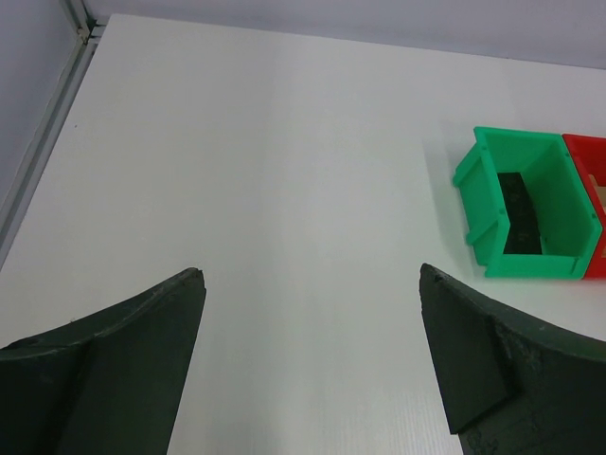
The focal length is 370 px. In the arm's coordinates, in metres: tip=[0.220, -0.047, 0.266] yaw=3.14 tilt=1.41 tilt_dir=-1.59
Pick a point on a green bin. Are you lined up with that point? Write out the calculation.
Green bin: at (569, 223)
Spot straight below the gripper: (279, 376)
Gap right in the image ≈ 0.336 m
Gap up in the image ≈ 0.171 m
Image right, in the arm's axes = (cos(yaw), sin(yaw)) = (cos(3.14), sin(3.14)) = (-1.000, 0.002)
Image up, in the arm's axes = (-sin(yaw), cos(yaw)) = (-0.002, -1.000)
Move = gap right · image right + gap up · image up = 0.336 · (-1.000, 0.002) + 0.171 · (-0.002, -1.000) = (-0.336, -0.170) m
Target = tip + move = (0.220, -0.047) + (-0.336, -0.170) = (-0.116, -0.217) m
Distance to move = √((-0.336)² + (-0.170)²) = 0.377 m
Lined up (within 0.02 m)? 0.377 ≥ 0.02, so no
